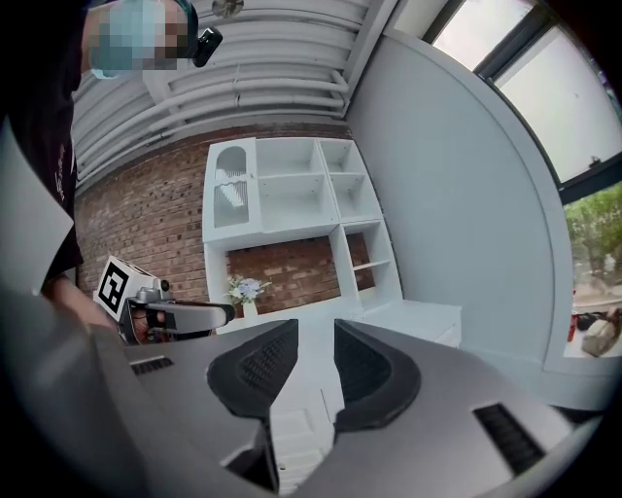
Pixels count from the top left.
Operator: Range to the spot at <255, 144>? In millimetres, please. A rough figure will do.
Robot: Along the camera's viewing axis, the spot at <255, 144> is 773 mm out.
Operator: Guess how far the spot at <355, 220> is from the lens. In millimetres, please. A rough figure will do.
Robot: In this image, the depth of the spot at <355, 220> is roughly 814 mm.
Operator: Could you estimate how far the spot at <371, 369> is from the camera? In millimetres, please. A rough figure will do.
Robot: Seen from the camera, the spot at <371, 369> lies at a depth of 62 mm.
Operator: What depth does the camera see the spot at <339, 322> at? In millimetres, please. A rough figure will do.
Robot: From where the picture was taken, the spot at <339, 322> is about 105 mm away.
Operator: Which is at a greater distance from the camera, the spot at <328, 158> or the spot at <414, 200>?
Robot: Of the spot at <328, 158> and the spot at <414, 200>, the one with the larger depth is the spot at <328, 158>.
